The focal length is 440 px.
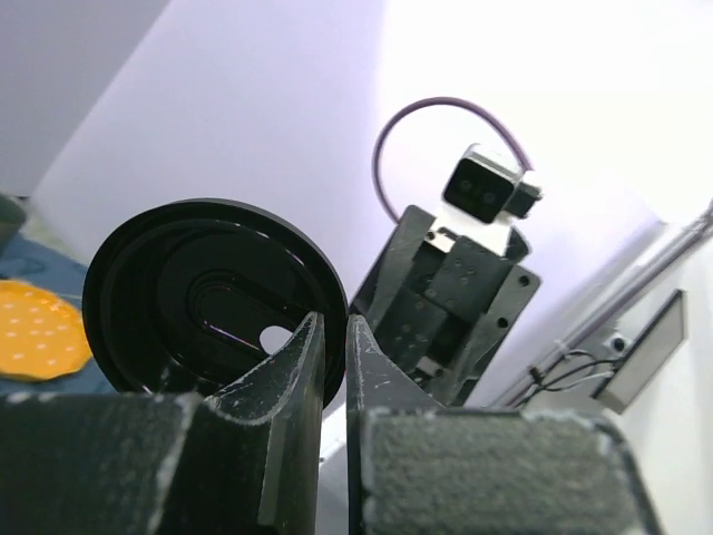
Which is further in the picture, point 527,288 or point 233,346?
point 527,288

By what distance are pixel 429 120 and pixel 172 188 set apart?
1.753 feet

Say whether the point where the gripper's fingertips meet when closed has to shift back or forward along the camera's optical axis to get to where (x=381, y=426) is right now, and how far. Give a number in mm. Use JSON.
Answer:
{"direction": "back", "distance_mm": 117}

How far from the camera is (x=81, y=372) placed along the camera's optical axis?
677mm

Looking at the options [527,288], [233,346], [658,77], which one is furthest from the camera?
[658,77]

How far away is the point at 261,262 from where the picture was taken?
0.152 m

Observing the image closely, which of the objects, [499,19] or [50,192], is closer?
[499,19]

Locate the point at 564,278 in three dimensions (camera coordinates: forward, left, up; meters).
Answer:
(0.836, -0.403, -0.015)

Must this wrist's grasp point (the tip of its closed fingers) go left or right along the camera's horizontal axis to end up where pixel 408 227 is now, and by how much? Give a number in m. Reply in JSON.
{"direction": "right", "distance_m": 0.041}

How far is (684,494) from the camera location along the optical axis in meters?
0.903

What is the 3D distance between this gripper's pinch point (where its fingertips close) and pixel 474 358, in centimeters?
12.5

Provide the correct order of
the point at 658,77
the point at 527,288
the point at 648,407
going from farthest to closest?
the point at 648,407
the point at 658,77
the point at 527,288

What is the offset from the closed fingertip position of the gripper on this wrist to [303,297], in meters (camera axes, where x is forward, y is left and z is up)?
(0.006, 0.012, 0.008)

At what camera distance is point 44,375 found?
2.019ft

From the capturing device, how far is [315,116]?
0.835 m

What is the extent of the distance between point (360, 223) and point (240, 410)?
0.792 meters

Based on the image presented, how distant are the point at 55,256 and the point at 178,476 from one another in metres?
0.985

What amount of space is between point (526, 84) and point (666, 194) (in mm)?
328

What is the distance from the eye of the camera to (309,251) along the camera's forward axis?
146 millimetres

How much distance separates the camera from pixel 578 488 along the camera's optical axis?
30 millimetres

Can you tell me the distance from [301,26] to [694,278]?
0.899 metres

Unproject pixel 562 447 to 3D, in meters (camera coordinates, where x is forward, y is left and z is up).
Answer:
(0.031, -0.015, -0.013)

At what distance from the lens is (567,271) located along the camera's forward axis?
833 mm

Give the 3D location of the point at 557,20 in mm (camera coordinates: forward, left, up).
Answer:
(772, -362, 447)

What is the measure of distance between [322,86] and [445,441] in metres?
0.876

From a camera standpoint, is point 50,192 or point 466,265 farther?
point 50,192

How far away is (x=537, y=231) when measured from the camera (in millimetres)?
839
